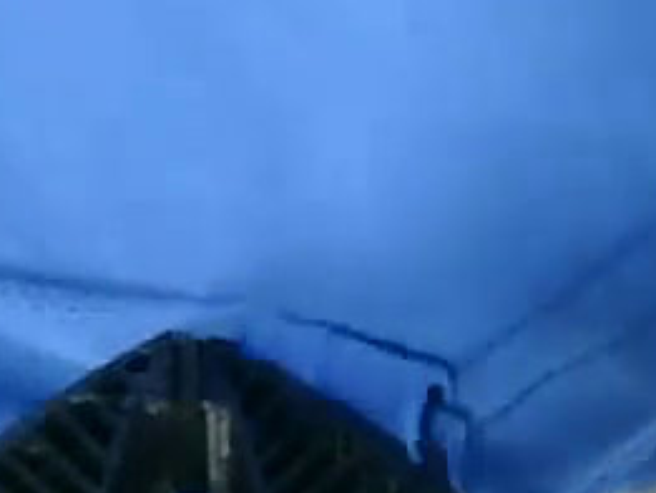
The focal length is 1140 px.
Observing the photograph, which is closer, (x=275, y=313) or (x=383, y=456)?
(x=383, y=456)

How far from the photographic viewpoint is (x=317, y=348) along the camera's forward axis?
5.41 inches

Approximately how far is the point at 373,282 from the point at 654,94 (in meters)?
0.037

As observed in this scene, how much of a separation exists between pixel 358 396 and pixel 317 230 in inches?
0.89

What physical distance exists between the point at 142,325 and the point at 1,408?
0.023 metres

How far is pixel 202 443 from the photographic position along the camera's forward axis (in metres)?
0.123

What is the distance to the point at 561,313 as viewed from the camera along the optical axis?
0.131m

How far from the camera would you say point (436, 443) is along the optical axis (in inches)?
5.51

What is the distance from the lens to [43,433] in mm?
112

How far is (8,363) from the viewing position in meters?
0.144

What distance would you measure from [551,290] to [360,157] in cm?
2.7

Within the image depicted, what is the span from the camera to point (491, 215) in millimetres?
126

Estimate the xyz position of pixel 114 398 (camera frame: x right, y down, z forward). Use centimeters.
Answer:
(-2.3, 1.6, 12.0)

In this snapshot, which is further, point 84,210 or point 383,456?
point 84,210

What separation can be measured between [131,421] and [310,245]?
0.030 metres

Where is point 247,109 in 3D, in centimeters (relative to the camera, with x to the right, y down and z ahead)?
(-0.9, -1.5, 12.3)

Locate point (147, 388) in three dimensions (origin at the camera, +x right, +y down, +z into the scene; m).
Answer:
(-0.019, 0.015, 0.121)

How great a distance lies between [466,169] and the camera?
0.123 metres

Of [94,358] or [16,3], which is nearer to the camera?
[16,3]

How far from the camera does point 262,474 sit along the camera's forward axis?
4.30 inches

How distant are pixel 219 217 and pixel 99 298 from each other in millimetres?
20
